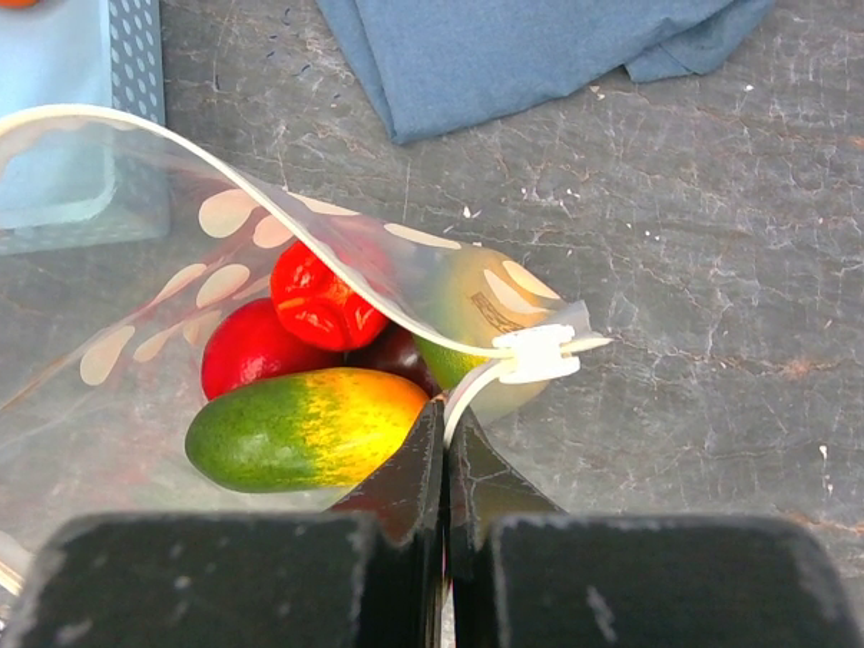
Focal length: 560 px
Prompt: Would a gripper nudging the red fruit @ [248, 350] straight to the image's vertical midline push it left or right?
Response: right

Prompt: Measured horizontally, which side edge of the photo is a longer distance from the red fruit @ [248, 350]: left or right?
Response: right

